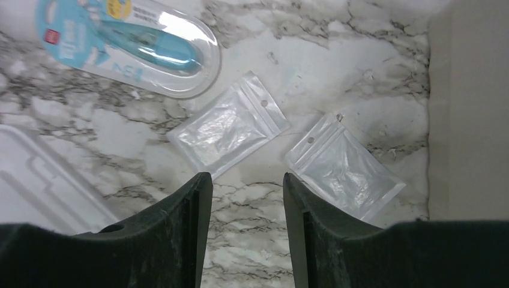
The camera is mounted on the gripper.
which way to slide the lid seen at 50,199 so it lines up with the gripper, left or right in the photo?

right

Estimate from the photo: is the blue correction-tape pack seen at 131,41 within 8.1 centimetres of the gripper's fingertips in a straight line?

No.

